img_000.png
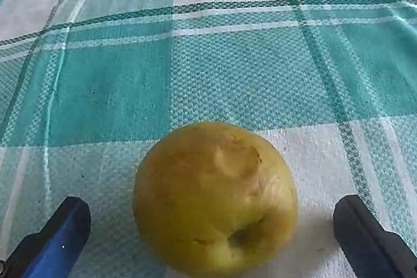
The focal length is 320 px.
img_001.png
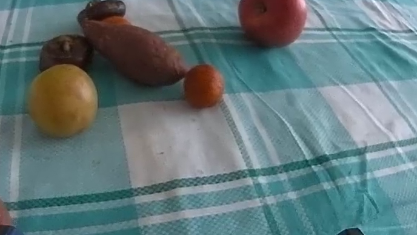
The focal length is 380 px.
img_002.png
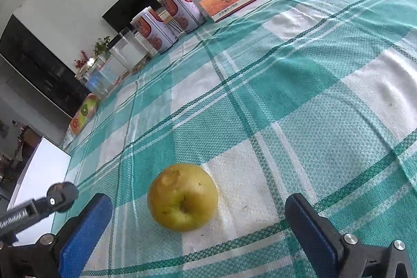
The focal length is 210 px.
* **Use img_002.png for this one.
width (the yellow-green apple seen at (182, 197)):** 47 mm
